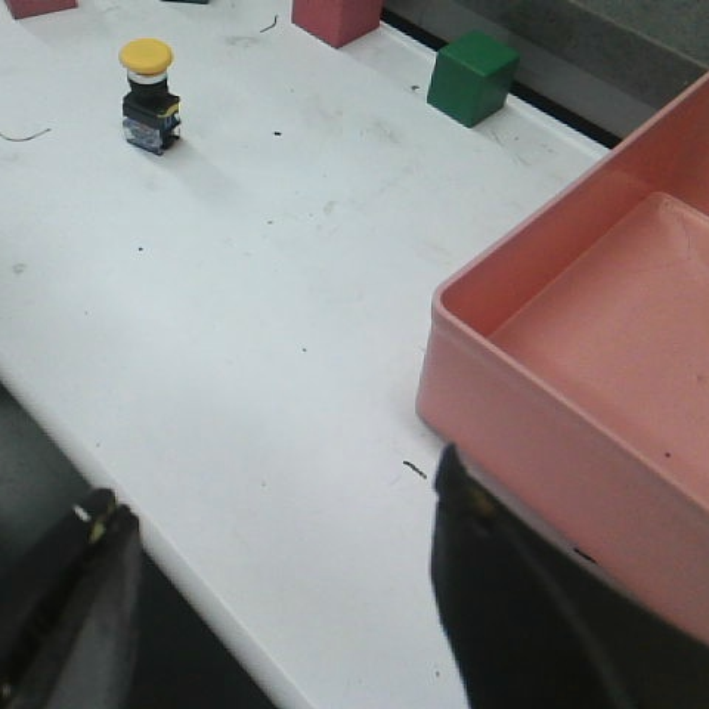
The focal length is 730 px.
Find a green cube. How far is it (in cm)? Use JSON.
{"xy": [473, 73], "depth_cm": 57.0}
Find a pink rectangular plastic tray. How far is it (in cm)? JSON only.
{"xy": [585, 365], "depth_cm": 45.8}
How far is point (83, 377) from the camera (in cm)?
44.1
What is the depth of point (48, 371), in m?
0.442
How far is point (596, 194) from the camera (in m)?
0.449
